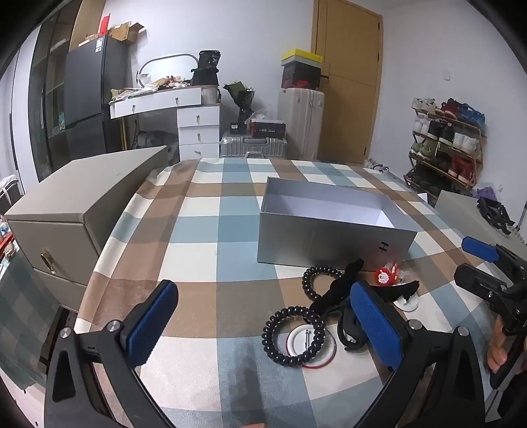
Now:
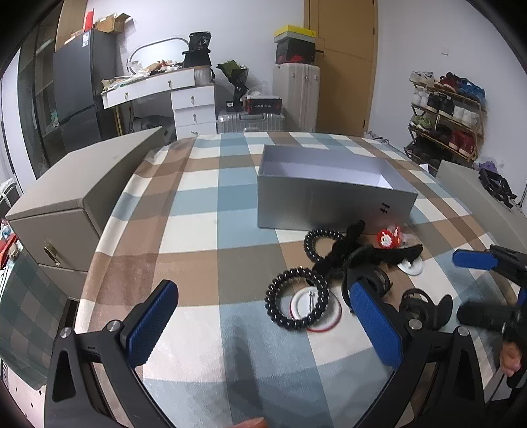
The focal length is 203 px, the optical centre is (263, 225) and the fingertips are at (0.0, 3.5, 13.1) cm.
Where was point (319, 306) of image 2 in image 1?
[314, 344]
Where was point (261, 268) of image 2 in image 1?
[260, 304]
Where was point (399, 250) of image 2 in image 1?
[396, 287]
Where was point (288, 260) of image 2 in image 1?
[285, 297]
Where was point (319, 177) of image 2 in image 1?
[321, 216]
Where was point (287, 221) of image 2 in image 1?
[286, 256]
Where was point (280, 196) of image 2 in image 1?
[281, 233]
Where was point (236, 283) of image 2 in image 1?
[234, 317]
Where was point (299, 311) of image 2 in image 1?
[295, 348]
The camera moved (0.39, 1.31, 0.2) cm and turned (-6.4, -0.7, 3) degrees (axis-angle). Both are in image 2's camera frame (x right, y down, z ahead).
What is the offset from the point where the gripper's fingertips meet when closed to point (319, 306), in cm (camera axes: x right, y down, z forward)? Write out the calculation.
Match in image 1: (314, 344)
Lens distortion: too large to triangulate
Depth by eye ≈ 13.7 cm
Right of the camera ≈ 4.1 cm
Down from the camera ≈ 5.9 cm
From the fingertips = (right, down, depth) - fingertips = (4.1, 5.9, 13.7) - (0.0, 3.5, 13.1) = (4.1, 2.4, 0.6) cm
Would closing now pinch that exact spot? no
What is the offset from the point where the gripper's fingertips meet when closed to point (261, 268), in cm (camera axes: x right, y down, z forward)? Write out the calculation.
Match in image 1: (260, 304)
Lens distortion: too large to triangulate
Depth by eye ≈ 18.3 cm
Right of the camera = (x - centre x) × depth / focal length = (261 - 263) × 18.3 / 203 = -0.2 cm
Down from the camera = (y - centre y) × depth / focal length = (268 - 225) × 18.3 / 203 = 3.9 cm
From the fingertips = (right, down, depth) - fingertips = (-0.2, 3.9, 18.3) - (0.0, 3.5, 13.1) = (-0.2, 0.4, 5.2) cm
Would closing now pinch that exact spot? no
